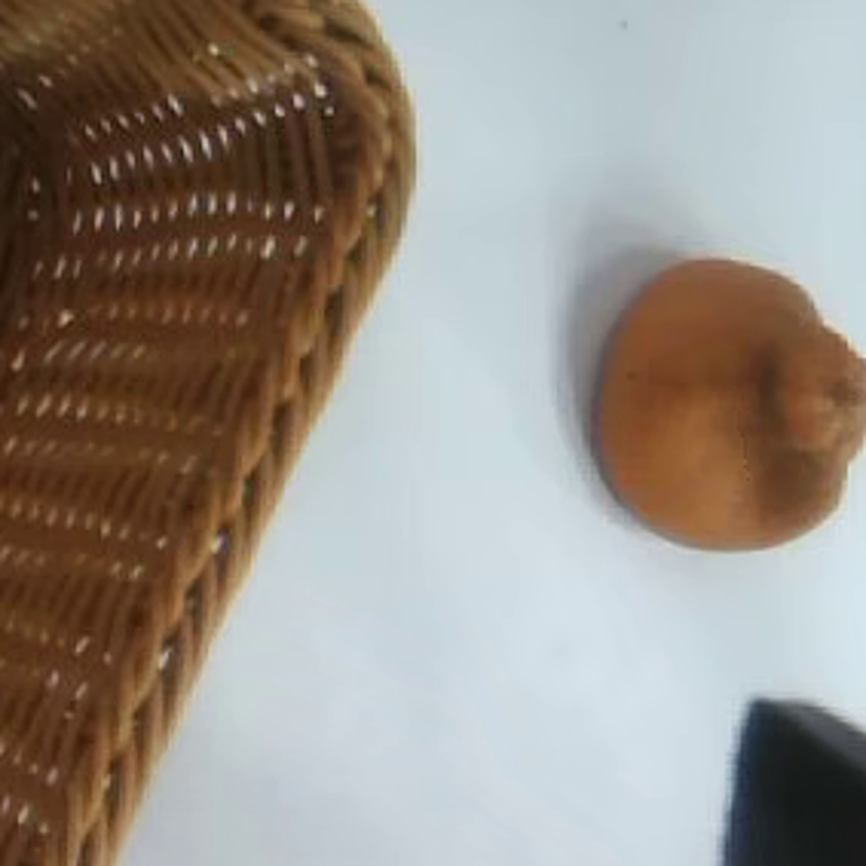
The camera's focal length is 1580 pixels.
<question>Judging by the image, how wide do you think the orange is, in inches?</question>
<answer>3.0</answer>
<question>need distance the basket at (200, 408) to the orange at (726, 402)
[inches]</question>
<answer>7.8</answer>
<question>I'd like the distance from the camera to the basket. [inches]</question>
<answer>11.8</answer>
